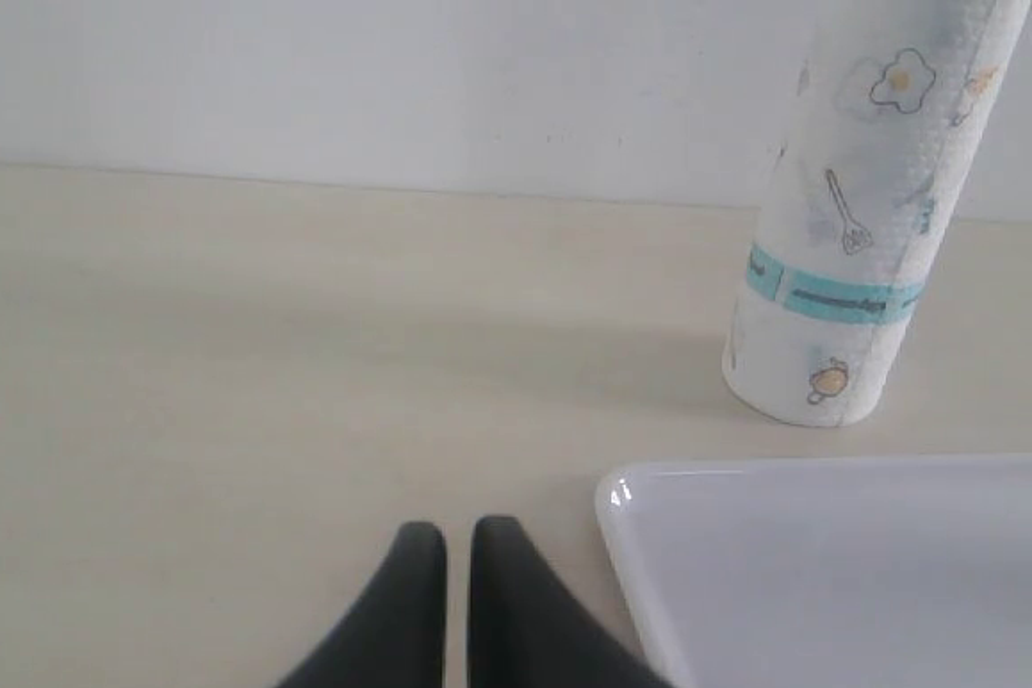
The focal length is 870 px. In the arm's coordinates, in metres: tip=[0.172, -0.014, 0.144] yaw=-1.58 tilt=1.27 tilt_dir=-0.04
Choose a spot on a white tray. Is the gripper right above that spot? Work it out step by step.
White tray: pixel (840, 605)
Where the gripper would land: below the picture
Offset right in the picture ≈ 0.157 m
Offset up in the picture ≈ 0.139 m
Picture right, in the arm's axes = (cos(yaw), sin(yaw)) = (cos(-1.58), sin(-1.58)) = (-0.009, -1.000)
Picture up, in the arm's axes = (-sin(yaw), cos(yaw)) = (1.000, -0.009)
Move = offset right * picture right + offset up * picture up = 0.157 * (-0.009, -1.000) + 0.139 * (1.000, -0.009) = (0.138, -0.158) m
Goal = tip + move = (0.172, -0.014) + (0.138, -0.158) = (0.310, -0.172) m
Length of the move = sqrt(0.138^2 + (-0.158)^2) = 0.210 m
Lined up (within 0.02 m)? 0.210 >= 0.02, so no
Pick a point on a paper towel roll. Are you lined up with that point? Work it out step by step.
Paper towel roll: pixel (899, 81)
Where the gripper would land: below the picture
Offset right in the picture ≈ 0.178 m
Offset up in the picture ≈ 0.285 m
Picture right, in the arm's axes = (cos(yaw), sin(yaw)) = (cos(-1.58), sin(-1.58)) = (-0.009, -1.000)
Picture up, in the arm's axes = (-sin(yaw), cos(yaw)) = (1.000, -0.009)
Move = offset right * picture right + offset up * picture up = 0.178 * (-0.009, -1.000) + 0.285 * (1.000, -0.009) = (0.283, -0.181) m
Goal = tip + move = (0.172, -0.014) + (0.283, -0.181) = (0.455, -0.195) m
Length of the move = sqrt(0.283^2 + (-0.181)^2) = 0.336 m
Lined up (within 0.02 m)? 0.336 >= 0.02, so no
